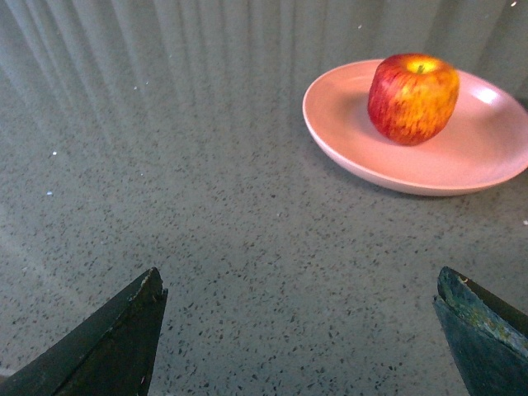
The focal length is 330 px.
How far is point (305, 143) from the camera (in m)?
0.308
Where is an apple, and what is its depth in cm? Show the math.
Location: (413, 94)
Edge pixels: (397, 142), (426, 54)
Span in pixels = √((426 − 397)² + (142 − 54)²) = 93 px
Physical span ≈ 7.5 cm
Distance = focal length × physical span ÷ span in pixels = 330 × 7.5 ÷ 93 = 26.6 cm
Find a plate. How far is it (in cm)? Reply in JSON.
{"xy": [479, 152], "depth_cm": 28.4}
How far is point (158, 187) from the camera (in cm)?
27.6
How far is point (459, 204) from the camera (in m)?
0.252
